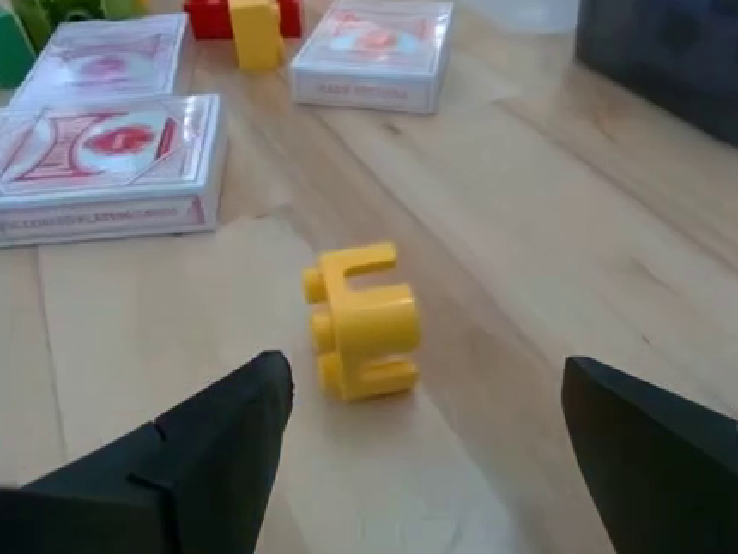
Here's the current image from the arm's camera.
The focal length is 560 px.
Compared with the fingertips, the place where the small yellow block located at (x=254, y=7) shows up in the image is higher.
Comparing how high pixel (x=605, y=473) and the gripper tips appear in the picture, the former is lower.
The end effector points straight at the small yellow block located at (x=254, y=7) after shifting 6.9 centimeters left and 8.6 centimeters up.
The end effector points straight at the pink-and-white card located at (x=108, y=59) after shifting 13.4 centimeters left and 6.2 centimeters up.
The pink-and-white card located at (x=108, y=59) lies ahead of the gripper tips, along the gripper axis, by 18.1 centimeters.
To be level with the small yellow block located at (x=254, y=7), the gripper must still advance 20.2 centimeters.
